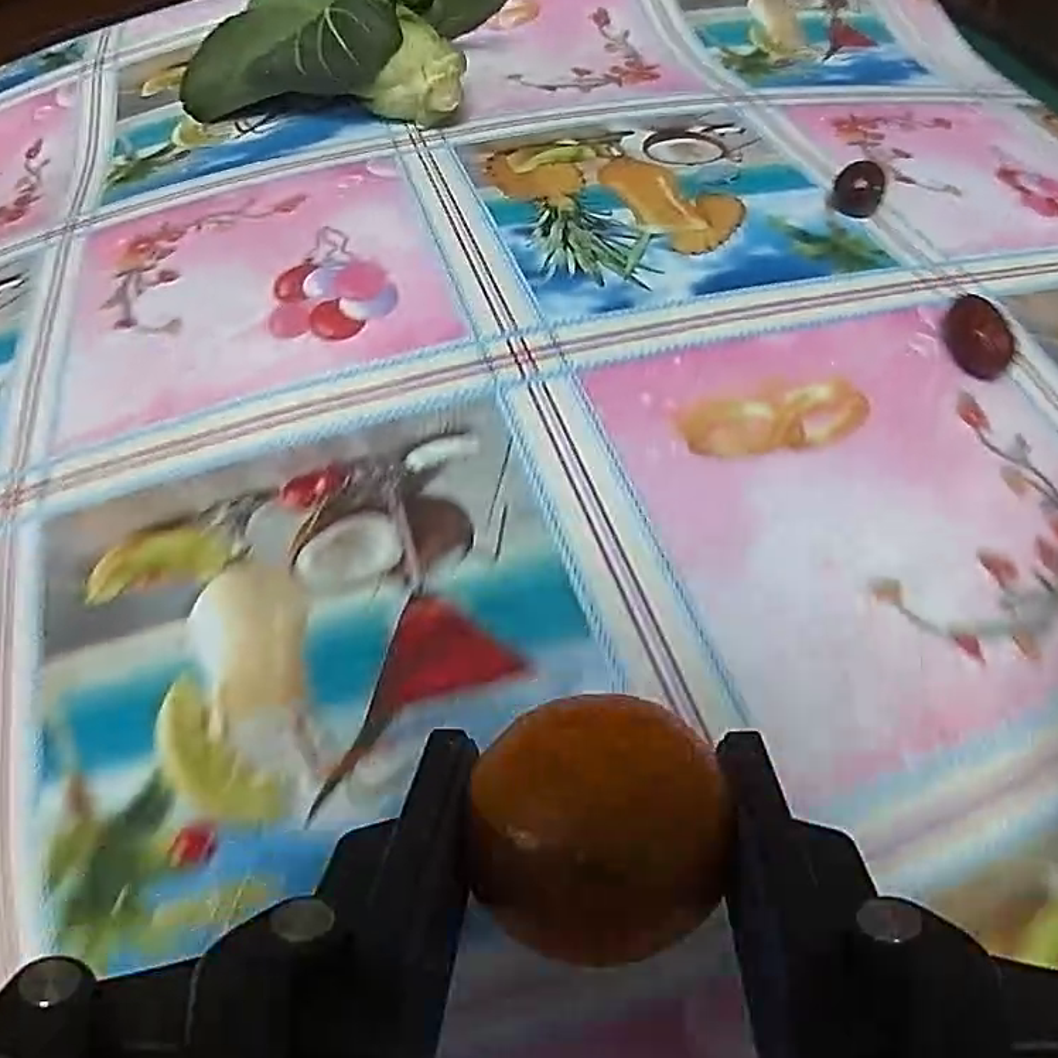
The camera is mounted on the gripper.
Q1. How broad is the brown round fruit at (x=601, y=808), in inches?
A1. Around 1.2 inches

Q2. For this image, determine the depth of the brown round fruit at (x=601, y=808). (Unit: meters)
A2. Around 0.095 meters

